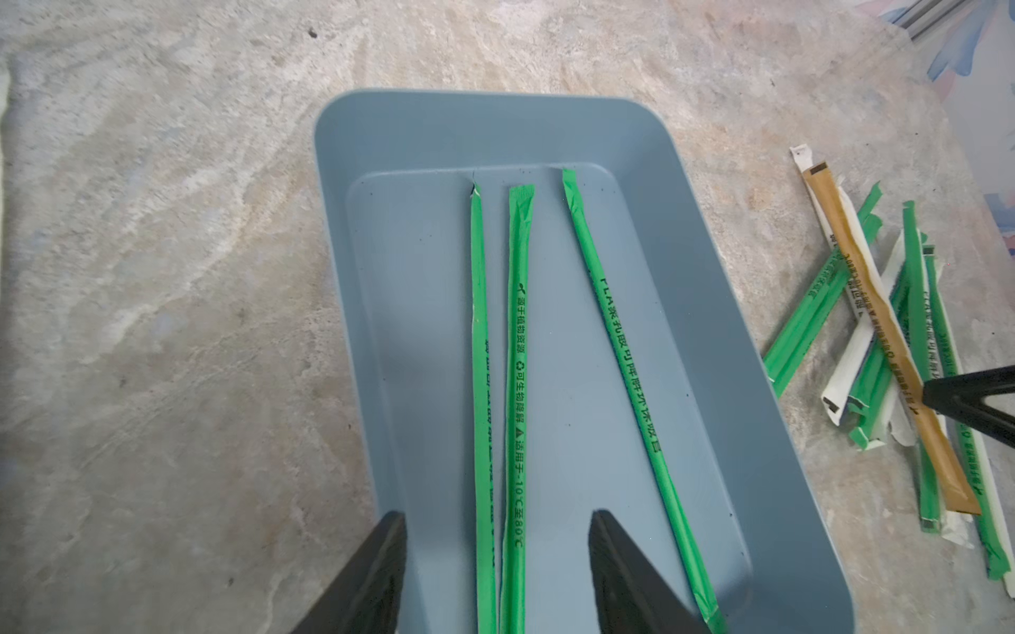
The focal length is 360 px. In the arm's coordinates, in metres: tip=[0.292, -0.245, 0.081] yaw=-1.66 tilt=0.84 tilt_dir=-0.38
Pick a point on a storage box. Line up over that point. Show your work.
Storage box: pixel (550, 132)
Going straight down, the gripper lands at: (458, 495)
Gap right in the image ≈ 0.038 m
Gap up in the image ≈ 0.168 m
Image right, in the arm's axes = (cos(yaw), sin(yaw)) = (cos(-1.66), sin(-1.66)) = (-0.089, -0.996)
Image up, in the arm's axes = (-sin(yaw), cos(yaw)) = (0.996, -0.089)
Move = gap right × image right + gap up × image up = 0.038 × (-0.089, -0.996) + 0.168 × (0.996, -0.089) = (0.164, -0.053) m
Target = tip + move = (0.292, -0.245) + (0.164, -0.053) = (0.456, -0.298) m
Distance to move = √(0.164² + (-0.053)²) = 0.172 m
Lined up already (within 0.02 m)? 0.172 ≥ 0.02, so no
